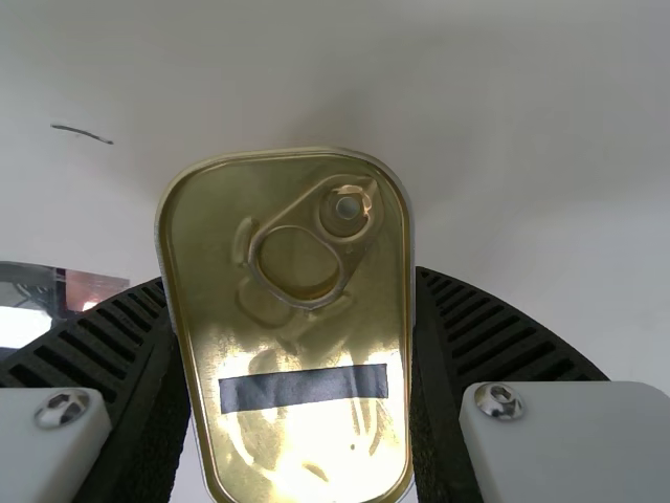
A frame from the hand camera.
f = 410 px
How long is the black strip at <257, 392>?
3.8 cm
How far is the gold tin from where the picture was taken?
8.9 cm
